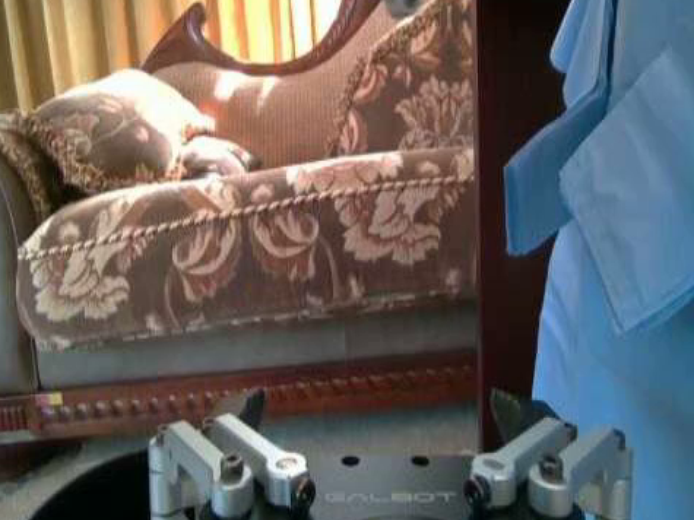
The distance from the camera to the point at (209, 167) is 1393 mm.
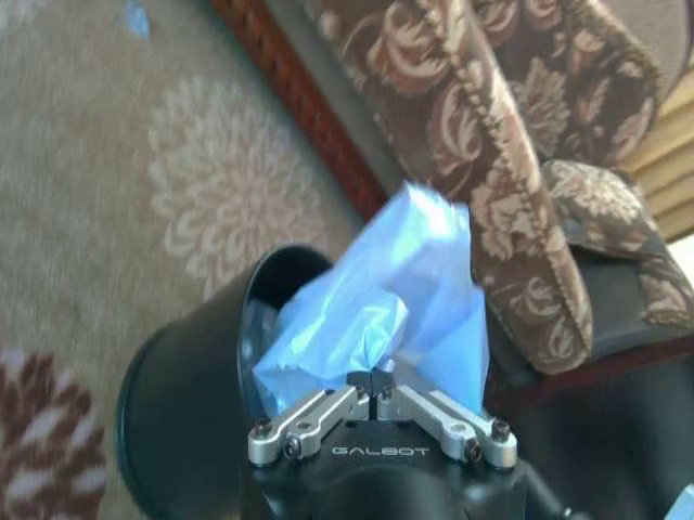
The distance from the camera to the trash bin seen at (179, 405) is 377 mm.
